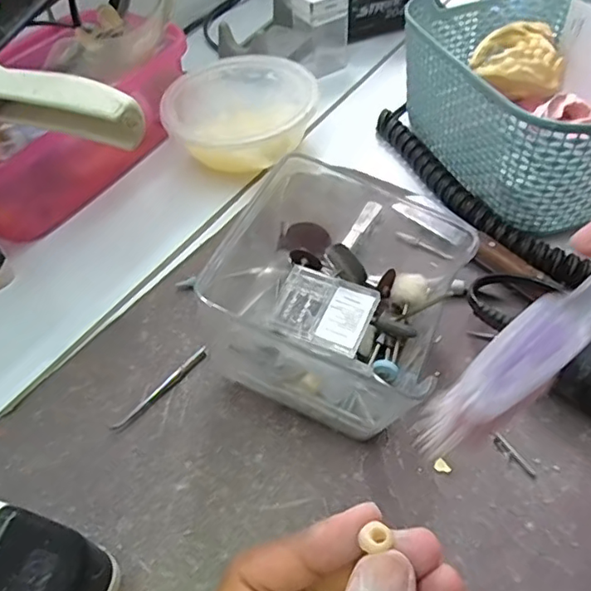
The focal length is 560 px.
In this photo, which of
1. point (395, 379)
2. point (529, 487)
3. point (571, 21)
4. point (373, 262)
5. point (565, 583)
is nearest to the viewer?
point (565, 583)

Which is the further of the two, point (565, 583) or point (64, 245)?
point (64, 245)

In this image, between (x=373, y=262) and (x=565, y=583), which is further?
(x=373, y=262)

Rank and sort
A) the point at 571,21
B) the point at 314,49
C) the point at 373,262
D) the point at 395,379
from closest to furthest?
1. the point at 395,379
2. the point at 373,262
3. the point at 571,21
4. the point at 314,49

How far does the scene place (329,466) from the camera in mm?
244

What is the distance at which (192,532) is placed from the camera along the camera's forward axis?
23.0 centimetres

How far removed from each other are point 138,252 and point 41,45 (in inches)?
7.22

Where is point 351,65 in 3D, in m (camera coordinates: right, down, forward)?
(0.047, -0.192, 0.467)

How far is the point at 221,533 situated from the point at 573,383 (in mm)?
161

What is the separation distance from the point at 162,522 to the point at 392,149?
10.90 inches

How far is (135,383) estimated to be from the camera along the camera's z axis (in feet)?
0.911

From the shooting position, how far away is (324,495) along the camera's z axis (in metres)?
0.236

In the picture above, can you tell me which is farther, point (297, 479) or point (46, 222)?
point (46, 222)

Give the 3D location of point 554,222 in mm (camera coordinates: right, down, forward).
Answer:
(144, -40, 312)

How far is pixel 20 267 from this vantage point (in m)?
0.337

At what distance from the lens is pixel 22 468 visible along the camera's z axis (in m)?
0.251

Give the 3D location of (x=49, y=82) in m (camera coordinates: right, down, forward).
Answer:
(-0.121, -0.104, 0.275)

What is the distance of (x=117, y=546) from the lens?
227 millimetres

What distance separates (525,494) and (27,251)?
0.301 metres

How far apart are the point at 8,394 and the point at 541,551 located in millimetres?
274

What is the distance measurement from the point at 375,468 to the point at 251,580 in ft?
0.301

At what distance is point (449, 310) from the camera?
294 mm

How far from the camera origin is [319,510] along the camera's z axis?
23.1 centimetres
